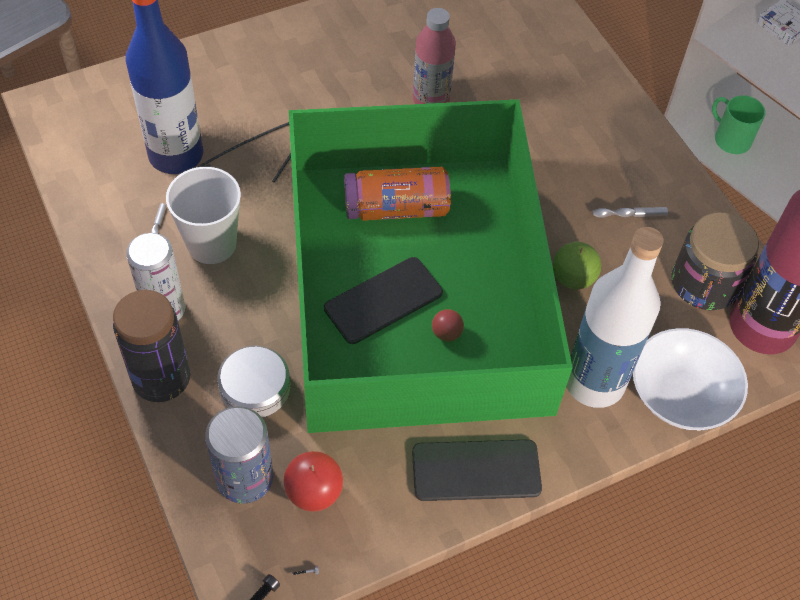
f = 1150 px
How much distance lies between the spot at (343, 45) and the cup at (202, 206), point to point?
0.38 metres.
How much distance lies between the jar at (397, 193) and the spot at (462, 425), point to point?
0.32 metres.
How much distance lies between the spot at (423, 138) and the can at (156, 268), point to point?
0.42 metres.
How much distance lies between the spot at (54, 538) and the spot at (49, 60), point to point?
1.17 metres.
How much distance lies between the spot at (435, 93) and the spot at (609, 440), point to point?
0.55 metres.
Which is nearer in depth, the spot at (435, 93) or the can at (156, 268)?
The can at (156, 268).
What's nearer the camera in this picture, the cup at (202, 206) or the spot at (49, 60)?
The cup at (202, 206).
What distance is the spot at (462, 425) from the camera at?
1.38 metres.
